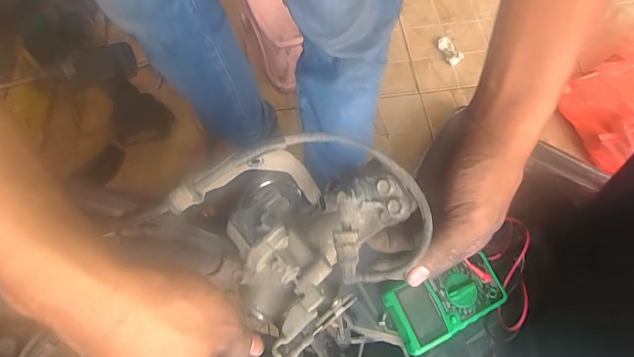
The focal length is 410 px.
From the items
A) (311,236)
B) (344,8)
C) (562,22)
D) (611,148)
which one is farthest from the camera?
(611,148)

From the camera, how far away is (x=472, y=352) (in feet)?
1.582

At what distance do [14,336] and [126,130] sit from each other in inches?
21.27

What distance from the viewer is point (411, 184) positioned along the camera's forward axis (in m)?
0.260

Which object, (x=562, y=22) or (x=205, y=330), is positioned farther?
(x=562, y=22)

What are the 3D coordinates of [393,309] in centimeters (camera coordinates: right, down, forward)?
(8.8, 15.1, 46.8)

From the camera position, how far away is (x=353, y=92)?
1.913 feet

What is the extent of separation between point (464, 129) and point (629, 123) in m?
0.777

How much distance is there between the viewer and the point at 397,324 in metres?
0.474

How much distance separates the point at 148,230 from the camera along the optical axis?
0.885ft

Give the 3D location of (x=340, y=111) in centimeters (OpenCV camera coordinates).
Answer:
(3.6, -10.0, 61.7)

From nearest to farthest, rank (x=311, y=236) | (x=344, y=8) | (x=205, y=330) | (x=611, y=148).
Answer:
(x=205, y=330) < (x=311, y=236) < (x=344, y=8) < (x=611, y=148)

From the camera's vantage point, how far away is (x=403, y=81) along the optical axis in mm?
1003

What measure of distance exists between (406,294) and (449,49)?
0.742 metres

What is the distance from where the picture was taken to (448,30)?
1.051 metres

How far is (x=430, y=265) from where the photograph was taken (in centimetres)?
26.8

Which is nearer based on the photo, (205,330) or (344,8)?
(205,330)

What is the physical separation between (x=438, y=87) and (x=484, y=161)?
2.563ft

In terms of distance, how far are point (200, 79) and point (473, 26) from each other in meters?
0.776

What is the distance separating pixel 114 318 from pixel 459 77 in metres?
0.980

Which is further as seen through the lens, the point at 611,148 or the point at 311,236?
the point at 611,148

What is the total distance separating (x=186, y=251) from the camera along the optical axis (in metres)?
0.303

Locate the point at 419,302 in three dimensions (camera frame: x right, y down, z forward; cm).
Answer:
(11.9, 14.4, 47.0)
